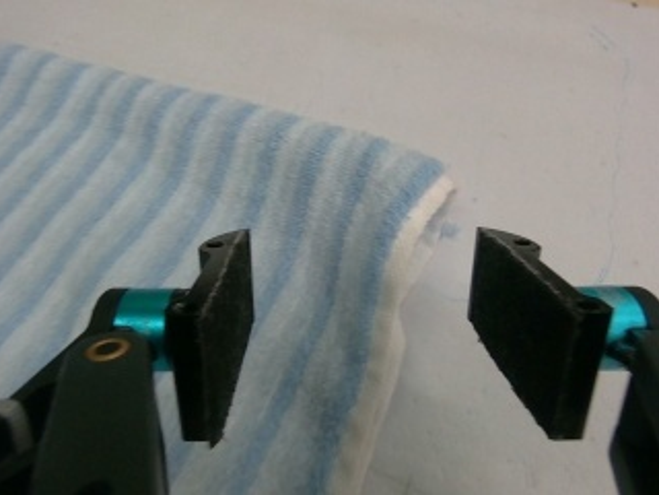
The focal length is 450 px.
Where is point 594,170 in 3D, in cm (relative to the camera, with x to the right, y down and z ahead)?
(10.6, -3.1, 18.1)

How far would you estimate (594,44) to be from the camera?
0.739 feet

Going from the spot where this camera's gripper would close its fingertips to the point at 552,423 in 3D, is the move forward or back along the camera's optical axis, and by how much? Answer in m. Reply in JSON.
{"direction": "back", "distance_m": 0.039}

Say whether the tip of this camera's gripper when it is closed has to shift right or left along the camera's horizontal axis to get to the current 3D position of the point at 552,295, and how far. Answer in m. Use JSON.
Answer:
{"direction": "right", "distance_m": 0.031}

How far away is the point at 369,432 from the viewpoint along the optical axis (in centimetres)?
13.0

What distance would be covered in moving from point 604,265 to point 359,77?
0.439 ft

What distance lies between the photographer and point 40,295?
0.513ft

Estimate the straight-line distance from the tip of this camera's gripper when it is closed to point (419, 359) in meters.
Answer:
0.047

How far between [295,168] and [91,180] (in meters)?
0.090

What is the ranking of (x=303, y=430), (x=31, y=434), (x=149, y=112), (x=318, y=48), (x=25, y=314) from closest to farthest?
(x=31, y=434) → (x=303, y=430) → (x=25, y=314) → (x=149, y=112) → (x=318, y=48)

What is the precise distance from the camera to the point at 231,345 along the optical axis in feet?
0.276

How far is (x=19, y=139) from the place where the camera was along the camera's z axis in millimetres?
201

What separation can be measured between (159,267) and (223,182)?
4.3cm

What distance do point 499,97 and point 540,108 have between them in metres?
0.018

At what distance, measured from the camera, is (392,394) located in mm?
136

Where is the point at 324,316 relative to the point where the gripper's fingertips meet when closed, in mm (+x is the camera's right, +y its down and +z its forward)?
(-7, 17, 38)

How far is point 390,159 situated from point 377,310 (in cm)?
5.3

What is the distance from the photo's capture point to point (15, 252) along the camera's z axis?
167mm

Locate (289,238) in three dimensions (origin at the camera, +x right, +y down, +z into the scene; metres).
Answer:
(-0.015, -0.003, 0.167)

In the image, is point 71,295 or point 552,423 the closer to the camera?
point 552,423

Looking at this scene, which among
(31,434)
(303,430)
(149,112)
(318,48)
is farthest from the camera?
(318,48)

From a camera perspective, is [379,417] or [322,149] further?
[322,149]

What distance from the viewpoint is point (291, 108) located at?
206 millimetres

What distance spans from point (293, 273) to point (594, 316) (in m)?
0.106

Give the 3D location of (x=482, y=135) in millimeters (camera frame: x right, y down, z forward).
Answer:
(66, -48, 194)

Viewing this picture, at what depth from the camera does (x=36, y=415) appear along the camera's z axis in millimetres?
63

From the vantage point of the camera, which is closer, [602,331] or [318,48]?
[602,331]
